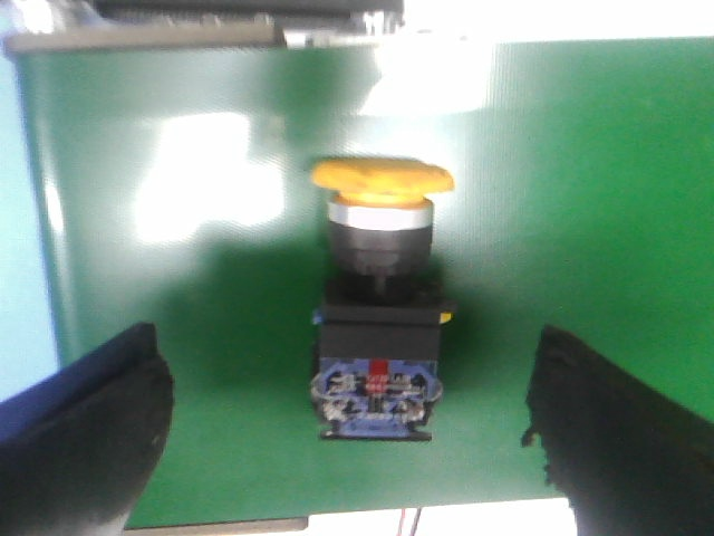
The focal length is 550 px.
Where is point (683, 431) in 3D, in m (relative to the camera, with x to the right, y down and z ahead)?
(0.044, 0.025, 0.074)

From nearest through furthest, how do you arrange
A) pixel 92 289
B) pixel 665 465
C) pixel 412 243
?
pixel 665 465, pixel 412 243, pixel 92 289

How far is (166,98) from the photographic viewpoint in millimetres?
165

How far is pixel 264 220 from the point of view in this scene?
0.172 metres

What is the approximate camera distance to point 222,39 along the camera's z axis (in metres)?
0.164

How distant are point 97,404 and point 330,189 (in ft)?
0.336

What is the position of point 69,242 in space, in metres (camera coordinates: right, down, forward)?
(-0.089, 0.000, 0.171)

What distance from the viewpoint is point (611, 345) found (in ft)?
0.607

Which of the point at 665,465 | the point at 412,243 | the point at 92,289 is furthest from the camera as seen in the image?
the point at 92,289

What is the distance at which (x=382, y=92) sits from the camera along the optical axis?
0.549 feet

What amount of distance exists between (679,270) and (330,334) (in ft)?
0.392

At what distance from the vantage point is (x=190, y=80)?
164 millimetres

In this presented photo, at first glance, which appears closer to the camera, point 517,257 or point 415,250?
point 415,250

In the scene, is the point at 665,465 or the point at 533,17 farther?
the point at 533,17

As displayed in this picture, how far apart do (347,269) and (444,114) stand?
0.058 metres

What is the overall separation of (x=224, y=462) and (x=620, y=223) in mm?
152

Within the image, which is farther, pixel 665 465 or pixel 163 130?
pixel 163 130

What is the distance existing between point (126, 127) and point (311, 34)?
63 millimetres

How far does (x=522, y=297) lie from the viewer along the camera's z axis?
0.593 ft

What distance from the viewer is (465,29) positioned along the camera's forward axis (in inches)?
7.21

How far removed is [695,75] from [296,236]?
0.439ft

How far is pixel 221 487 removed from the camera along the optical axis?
0.609 ft

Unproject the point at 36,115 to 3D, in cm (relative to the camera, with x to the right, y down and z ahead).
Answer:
(-9.6, -3.8, 16.4)
